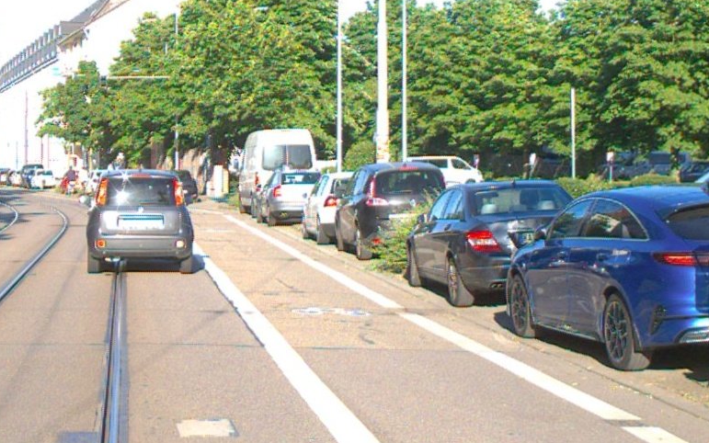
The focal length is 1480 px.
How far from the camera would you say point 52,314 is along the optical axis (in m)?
16.0

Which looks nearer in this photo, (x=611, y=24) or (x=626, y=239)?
(x=626, y=239)

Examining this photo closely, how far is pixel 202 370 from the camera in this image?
1184cm

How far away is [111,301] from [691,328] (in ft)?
26.6

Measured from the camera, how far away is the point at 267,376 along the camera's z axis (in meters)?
11.7

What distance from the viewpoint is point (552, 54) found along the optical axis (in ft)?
263

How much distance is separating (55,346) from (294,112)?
1618 inches

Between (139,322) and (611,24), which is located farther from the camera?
(611,24)

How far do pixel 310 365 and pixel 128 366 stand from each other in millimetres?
1522

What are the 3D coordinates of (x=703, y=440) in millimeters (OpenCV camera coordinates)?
(2100, 1264, 9420)

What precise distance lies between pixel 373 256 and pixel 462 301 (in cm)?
909

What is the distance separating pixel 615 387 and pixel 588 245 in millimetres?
1904

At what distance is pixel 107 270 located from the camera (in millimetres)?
23271

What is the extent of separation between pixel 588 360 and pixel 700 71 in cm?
5838

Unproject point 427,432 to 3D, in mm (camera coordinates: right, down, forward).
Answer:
(439, 1242, 9352)

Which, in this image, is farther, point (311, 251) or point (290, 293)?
point (311, 251)

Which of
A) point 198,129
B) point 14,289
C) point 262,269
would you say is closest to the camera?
point 14,289

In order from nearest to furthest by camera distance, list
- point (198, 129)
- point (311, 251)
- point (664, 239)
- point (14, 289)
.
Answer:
point (664, 239) → point (14, 289) → point (311, 251) → point (198, 129)

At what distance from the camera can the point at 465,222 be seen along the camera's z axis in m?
18.5

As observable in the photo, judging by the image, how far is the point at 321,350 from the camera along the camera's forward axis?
13.6 metres

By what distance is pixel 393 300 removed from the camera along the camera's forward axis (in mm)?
19195

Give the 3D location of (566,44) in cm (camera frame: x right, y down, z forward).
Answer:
(1103, -889, 7985)

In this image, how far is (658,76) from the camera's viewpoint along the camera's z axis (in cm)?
6992
